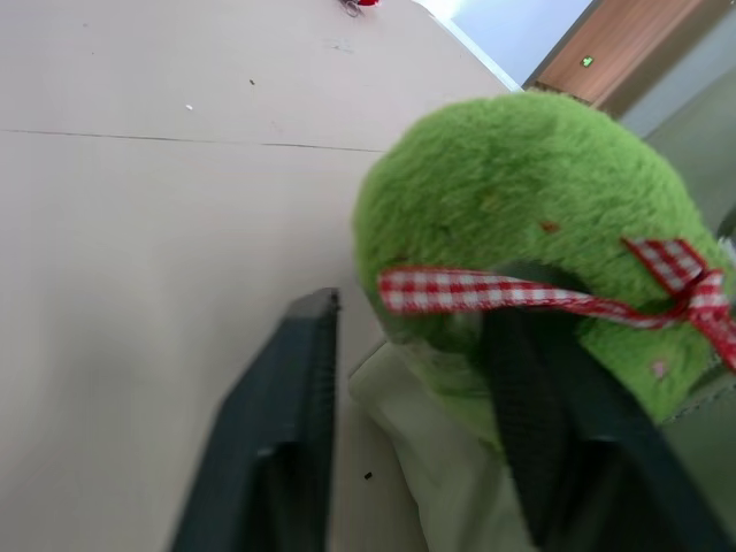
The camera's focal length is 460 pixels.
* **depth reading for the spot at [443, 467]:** 13 cm
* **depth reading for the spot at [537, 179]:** 8 cm
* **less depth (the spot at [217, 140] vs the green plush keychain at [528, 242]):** the green plush keychain at [528, 242]
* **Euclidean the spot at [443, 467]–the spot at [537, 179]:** 9 cm
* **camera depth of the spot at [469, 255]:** 8 cm
